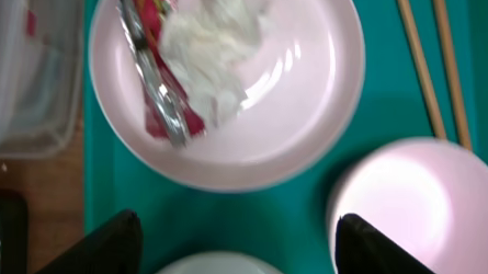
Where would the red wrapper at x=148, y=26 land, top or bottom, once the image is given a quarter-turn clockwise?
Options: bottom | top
top
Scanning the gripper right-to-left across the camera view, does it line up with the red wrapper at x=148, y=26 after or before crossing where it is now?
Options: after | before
after
